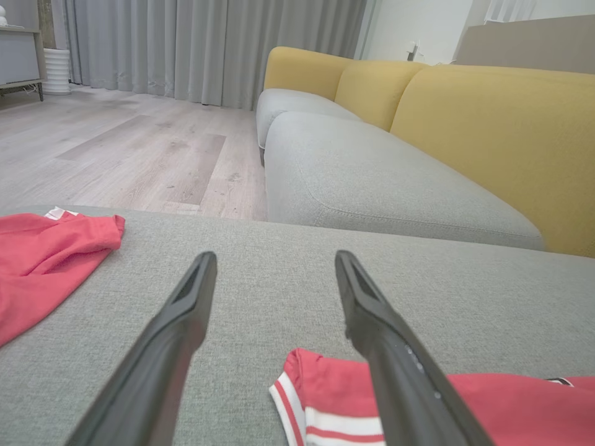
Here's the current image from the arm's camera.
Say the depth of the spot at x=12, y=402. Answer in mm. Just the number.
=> 139
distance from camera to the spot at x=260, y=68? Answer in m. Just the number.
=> 3.353
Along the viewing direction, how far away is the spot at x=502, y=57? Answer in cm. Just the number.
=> 139.1
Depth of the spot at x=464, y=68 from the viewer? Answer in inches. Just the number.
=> 47.6
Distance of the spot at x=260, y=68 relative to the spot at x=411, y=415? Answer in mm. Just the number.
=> 3748
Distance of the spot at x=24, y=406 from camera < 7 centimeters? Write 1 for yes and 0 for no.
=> 0
